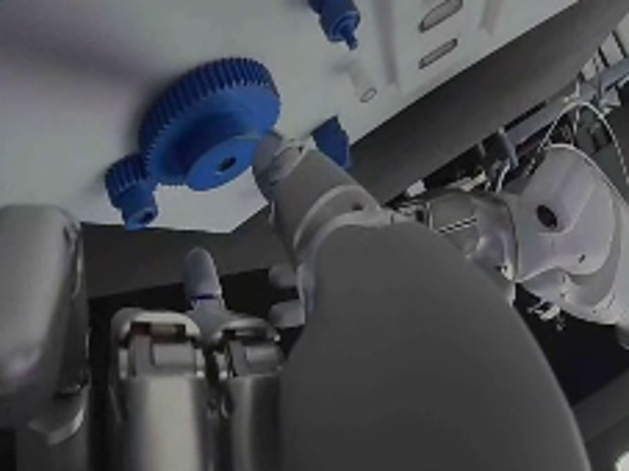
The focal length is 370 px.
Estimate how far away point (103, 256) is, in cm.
22.6
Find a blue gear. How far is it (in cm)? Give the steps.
Position in the image: (200, 134)
Edges: (154, 182), (266, 70)
Apparent span = √((266 − 154)² + (182 − 70)²) = 158 px
Physical span ≈ 5.8 cm
Distance = focal length × physical span ÷ apparent span = 370 × 5.8 ÷ 158 = 13.6 cm
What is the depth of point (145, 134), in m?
0.130
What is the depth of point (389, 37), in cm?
15.4
